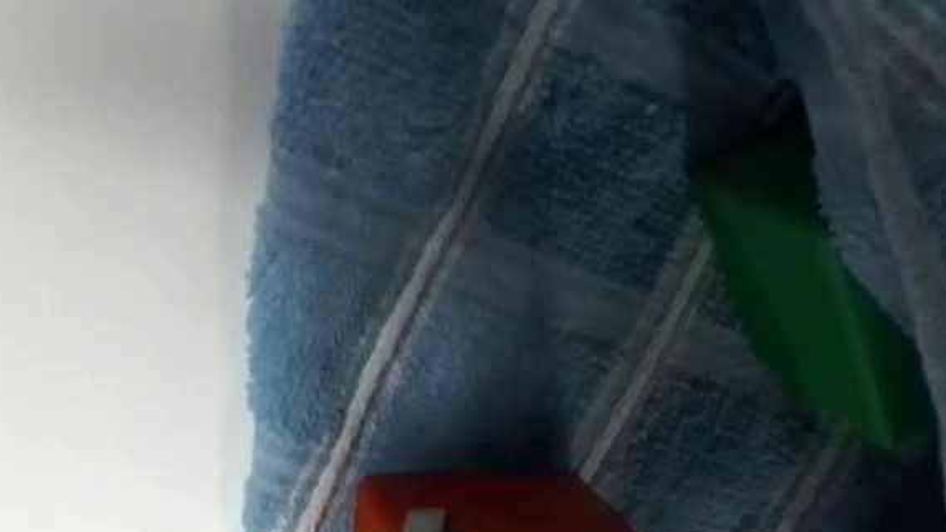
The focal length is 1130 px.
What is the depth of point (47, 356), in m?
0.206
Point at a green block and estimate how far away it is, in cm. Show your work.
Pixel: (832, 346)
Edge pixels: (736, 147), (880, 445)
Span in pixels = √((880 - 736)² + (445 - 147)²) = 331 px
Physical span ≈ 6.4 cm
Depth = focal length × physical span / span in pixels = 1130 × 6.4 / 331 = 21.8 cm
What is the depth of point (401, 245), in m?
0.210
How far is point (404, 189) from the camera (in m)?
0.203
